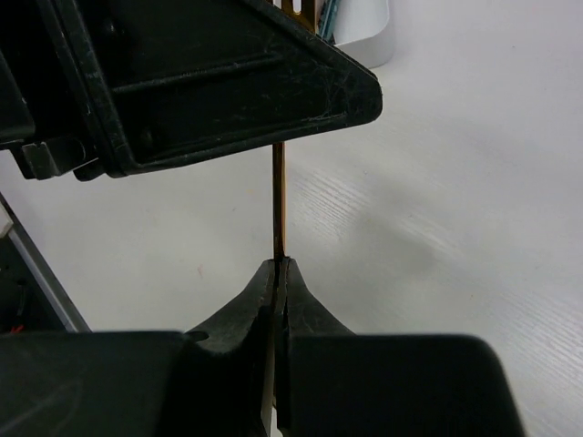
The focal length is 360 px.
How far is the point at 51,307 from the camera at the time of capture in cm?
38.7

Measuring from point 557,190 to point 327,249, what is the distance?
0.533 ft

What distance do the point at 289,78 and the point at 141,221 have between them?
31.2cm

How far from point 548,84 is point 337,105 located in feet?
0.750

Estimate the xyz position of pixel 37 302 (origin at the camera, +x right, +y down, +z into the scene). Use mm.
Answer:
(-282, 90, 393)

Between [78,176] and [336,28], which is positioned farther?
[336,28]

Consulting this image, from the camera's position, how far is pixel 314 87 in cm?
11.1

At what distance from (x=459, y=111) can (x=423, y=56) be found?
0.061 meters

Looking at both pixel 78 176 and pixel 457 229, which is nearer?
pixel 78 176

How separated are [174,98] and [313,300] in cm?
7.4

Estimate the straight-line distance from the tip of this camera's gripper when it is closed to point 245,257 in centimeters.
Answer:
17.0

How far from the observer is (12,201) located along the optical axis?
477mm

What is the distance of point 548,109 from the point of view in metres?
0.250

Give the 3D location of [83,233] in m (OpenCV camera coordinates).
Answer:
(-0.239, 0.014, 0.406)

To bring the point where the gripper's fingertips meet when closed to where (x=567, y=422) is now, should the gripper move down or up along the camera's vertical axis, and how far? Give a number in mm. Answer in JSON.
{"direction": "down", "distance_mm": 96}

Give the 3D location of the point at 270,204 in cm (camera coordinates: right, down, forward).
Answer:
(-2.0, -1.5, 32.0)

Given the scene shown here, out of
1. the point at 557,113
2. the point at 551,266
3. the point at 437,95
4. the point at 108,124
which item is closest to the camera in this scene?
the point at 108,124

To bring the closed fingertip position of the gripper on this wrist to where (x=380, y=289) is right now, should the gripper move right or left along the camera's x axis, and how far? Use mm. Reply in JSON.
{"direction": "right", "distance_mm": 69}

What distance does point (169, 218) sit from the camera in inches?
14.22

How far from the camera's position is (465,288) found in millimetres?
242

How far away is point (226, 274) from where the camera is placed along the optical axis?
12.55 inches

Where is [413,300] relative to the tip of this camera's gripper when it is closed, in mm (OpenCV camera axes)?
(90, 37, 104)

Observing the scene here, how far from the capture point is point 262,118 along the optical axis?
0.371 feet

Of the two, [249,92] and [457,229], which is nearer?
[249,92]

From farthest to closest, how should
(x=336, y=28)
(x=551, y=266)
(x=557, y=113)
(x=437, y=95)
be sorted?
(x=336, y=28) → (x=437, y=95) → (x=557, y=113) → (x=551, y=266)

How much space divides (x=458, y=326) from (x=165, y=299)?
25.1 cm

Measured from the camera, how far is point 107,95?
98 millimetres
